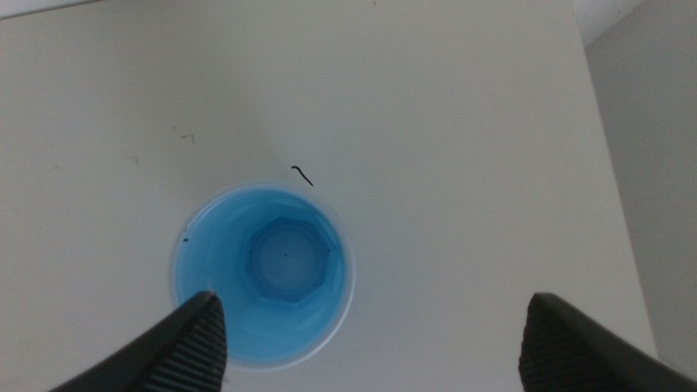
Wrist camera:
Distance from the claw tips to the cup at <262, 276> is estimated at 0.170 m.
